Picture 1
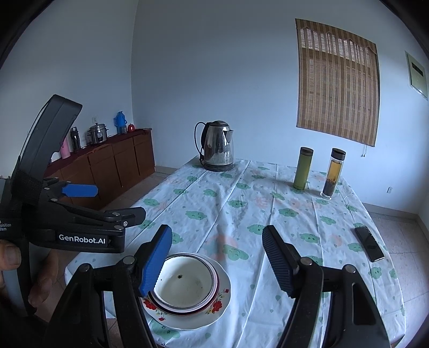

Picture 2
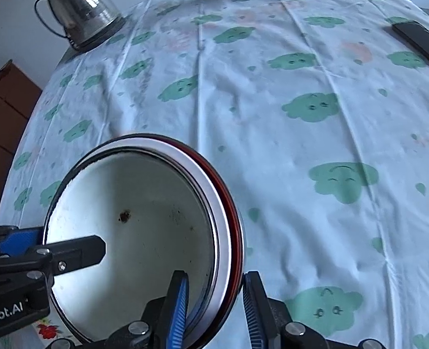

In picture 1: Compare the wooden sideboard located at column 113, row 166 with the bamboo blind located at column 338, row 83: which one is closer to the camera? The bamboo blind.
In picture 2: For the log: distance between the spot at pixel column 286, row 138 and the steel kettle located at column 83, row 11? 66 centimetres.
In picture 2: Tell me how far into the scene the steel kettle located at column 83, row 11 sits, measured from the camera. 55 centimetres.
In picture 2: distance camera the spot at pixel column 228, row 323 20 centimetres.
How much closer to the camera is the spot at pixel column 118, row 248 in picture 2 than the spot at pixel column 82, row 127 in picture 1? 146 centimetres.
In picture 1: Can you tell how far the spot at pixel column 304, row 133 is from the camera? 174 centimetres.
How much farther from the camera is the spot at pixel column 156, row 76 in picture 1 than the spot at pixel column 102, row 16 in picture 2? 148 centimetres.
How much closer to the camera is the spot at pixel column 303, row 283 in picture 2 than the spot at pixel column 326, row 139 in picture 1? 146 centimetres.
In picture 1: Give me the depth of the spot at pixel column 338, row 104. 141 centimetres.
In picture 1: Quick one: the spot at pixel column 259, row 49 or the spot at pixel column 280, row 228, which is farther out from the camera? The spot at pixel column 259, row 49.
